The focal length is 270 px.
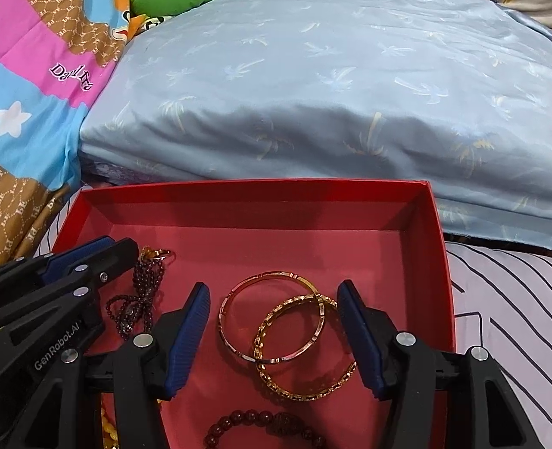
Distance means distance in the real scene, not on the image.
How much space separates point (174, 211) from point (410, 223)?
0.509ft

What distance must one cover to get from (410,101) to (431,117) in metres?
0.024

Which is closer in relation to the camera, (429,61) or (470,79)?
(470,79)

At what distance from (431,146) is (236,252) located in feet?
0.542

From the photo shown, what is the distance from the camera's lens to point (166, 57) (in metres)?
0.318

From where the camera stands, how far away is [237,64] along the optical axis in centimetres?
25.1

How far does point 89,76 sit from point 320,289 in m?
0.468

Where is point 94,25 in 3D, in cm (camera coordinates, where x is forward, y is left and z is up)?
(34.1, 38.1, 41.8)

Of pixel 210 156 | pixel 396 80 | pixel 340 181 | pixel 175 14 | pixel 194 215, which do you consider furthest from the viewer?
pixel 175 14

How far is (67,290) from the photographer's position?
0.080 metres

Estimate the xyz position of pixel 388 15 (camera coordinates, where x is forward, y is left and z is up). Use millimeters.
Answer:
(306, -185, 337)

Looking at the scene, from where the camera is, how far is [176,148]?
249 mm

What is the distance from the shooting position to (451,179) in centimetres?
19.0

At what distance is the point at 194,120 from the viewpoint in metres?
0.220

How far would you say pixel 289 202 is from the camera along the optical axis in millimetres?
154

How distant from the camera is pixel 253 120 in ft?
0.678

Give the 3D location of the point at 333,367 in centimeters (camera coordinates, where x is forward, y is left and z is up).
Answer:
(12.4, -3.0, -7.5)

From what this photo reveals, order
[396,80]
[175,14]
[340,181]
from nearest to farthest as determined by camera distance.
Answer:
1. [340,181]
2. [396,80]
3. [175,14]

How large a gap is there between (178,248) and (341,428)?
0.507 ft

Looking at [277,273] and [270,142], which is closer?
[277,273]

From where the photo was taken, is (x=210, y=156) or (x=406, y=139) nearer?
(x=406, y=139)

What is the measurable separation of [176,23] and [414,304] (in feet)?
2.245

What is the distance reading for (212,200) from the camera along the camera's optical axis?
0.161 metres
